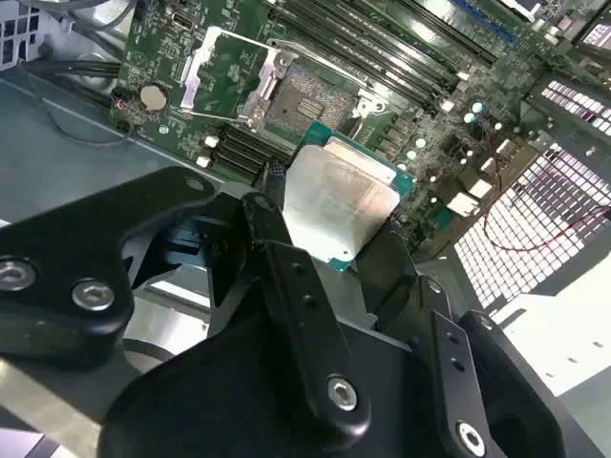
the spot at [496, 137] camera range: 30.8 cm
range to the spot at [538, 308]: 23.1 cm
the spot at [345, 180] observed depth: 14.1 cm
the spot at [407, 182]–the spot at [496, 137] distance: 20.2 cm
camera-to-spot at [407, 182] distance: 15.3 cm
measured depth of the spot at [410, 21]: 26.1 cm
